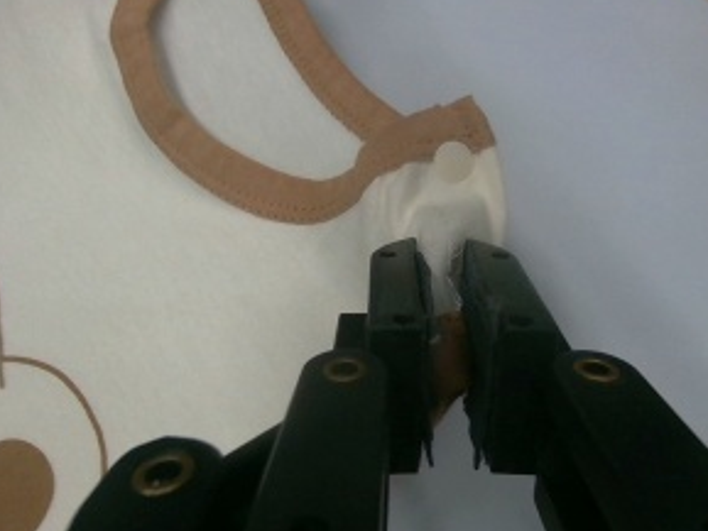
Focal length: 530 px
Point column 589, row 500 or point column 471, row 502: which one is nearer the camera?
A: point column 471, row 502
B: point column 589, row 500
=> B
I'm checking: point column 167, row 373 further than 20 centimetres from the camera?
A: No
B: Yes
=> A
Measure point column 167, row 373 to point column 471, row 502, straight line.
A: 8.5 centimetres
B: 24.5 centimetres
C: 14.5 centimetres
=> A
